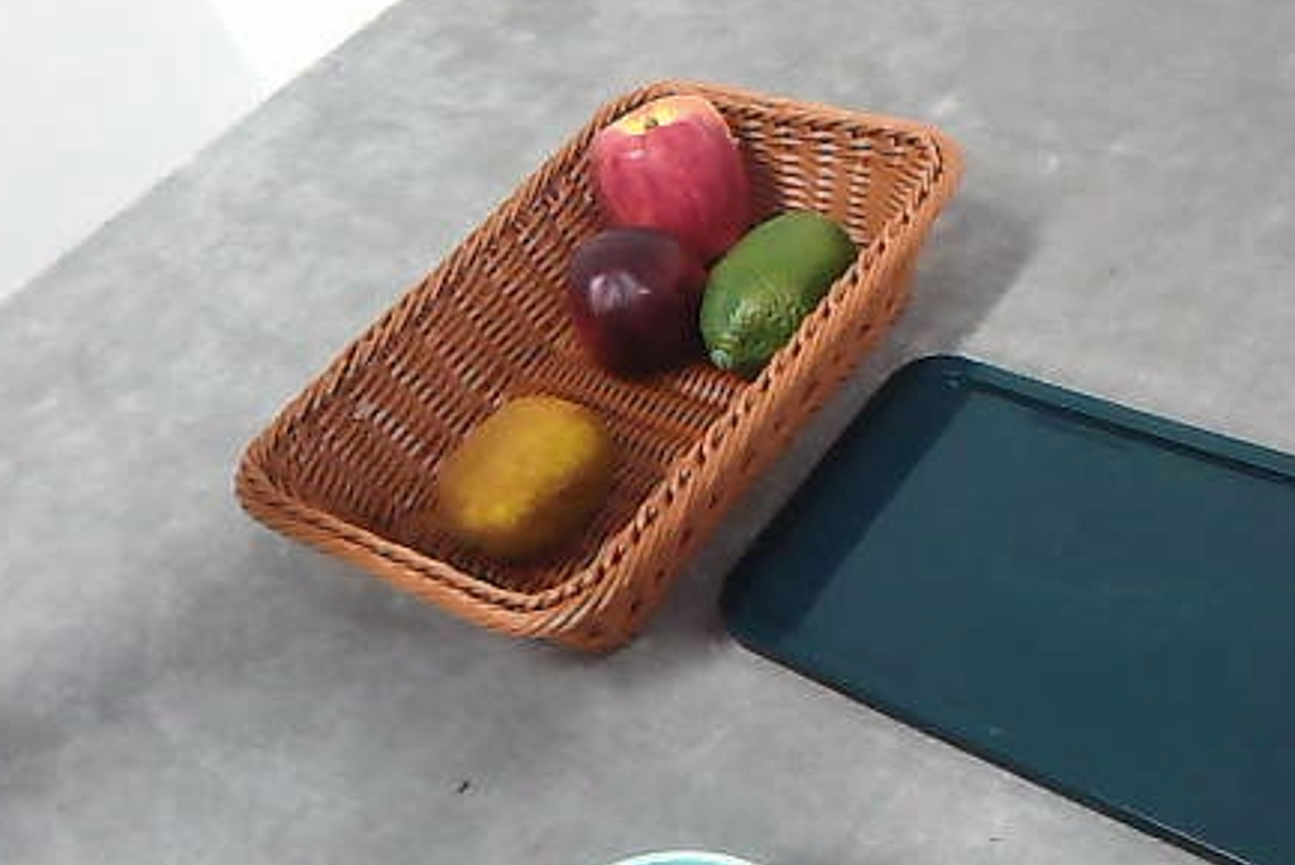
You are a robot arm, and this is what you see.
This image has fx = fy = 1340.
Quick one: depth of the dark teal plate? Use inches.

18.0 in.

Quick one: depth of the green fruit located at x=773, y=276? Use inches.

21.4 in.

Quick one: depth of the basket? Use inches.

22.0 in.

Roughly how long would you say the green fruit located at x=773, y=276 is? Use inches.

2.9 in.

